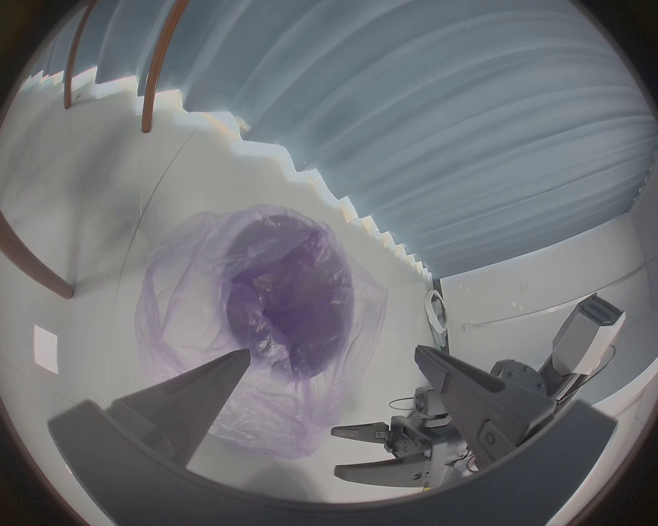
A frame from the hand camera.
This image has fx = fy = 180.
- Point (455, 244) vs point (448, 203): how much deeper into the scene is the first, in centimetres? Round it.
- The camera's distance to point (455, 244) is greater than its distance to point (448, 203) by 32 centimetres.
